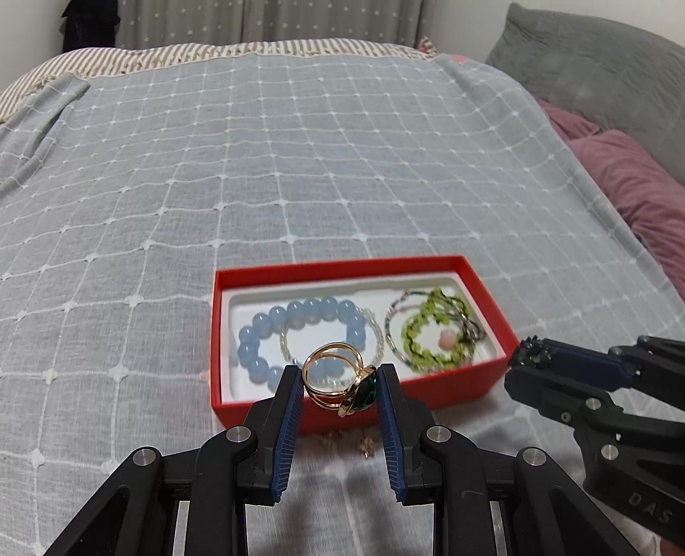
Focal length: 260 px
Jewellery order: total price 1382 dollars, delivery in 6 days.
Which lies at a shorter distance from the camera: the red box located at (326, 274) or the bed located at (300, 150)? The red box
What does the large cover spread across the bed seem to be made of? Woven fabric
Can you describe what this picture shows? A black gripper holds a gold ring with a dark green stone in front of an open box of bracelets on a bed.
From where this photo was taken, how far away is pixel (197, 303)? Use inches. Around 8.6 in
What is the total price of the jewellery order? 1382 dollars
I need the actual distance from the red box located at (326, 274) to the bed located at (300, 150), not the on-screen one. Use inches. Around 10.9 in
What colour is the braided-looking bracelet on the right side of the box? Yellow-green
